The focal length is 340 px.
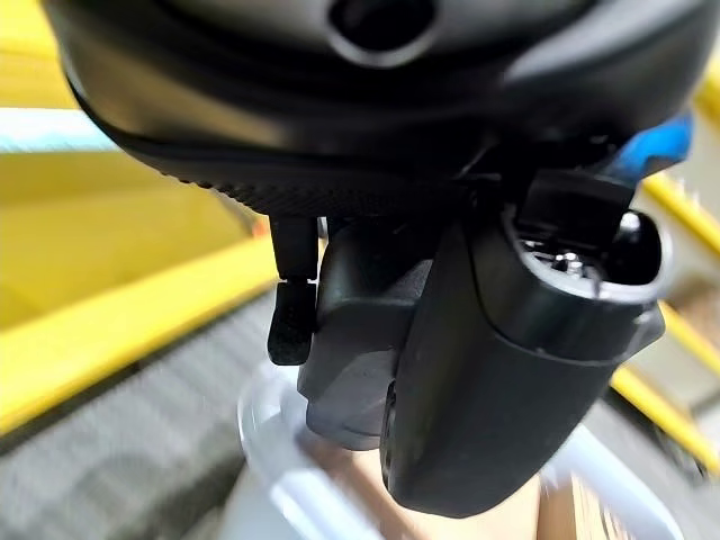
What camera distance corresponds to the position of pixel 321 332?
0.337 ft

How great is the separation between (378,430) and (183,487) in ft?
1.960

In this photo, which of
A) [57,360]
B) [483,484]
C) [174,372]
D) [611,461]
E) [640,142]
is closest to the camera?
[640,142]

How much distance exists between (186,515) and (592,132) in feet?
2.329

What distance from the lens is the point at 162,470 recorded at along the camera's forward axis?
0.565 metres

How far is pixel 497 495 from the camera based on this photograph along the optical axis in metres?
0.080

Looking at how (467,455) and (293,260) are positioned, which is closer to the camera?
(467,455)

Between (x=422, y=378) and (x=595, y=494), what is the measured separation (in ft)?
1.947

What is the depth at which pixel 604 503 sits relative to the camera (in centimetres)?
49.0

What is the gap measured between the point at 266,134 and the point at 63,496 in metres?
0.687

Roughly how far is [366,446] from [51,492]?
1.950 feet

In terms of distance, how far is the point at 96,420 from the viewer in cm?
56.5

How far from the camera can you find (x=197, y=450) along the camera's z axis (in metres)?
0.614

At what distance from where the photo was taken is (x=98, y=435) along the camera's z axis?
551mm

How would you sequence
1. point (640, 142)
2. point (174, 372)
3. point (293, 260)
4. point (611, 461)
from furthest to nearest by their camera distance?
1. point (174, 372)
2. point (611, 461)
3. point (293, 260)
4. point (640, 142)

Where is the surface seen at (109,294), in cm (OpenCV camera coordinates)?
(-38.9, 1.5, 49.8)

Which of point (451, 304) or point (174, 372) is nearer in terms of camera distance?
point (451, 304)

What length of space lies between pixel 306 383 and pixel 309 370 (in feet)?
0.038

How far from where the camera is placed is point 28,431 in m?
0.507

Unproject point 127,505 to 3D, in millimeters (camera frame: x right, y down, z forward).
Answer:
(-374, 333, 510)

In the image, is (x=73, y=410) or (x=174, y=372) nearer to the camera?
(x=73, y=410)

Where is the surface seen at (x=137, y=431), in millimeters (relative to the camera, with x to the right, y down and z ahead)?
(-409, 253, 585)

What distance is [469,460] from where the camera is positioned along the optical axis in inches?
2.84
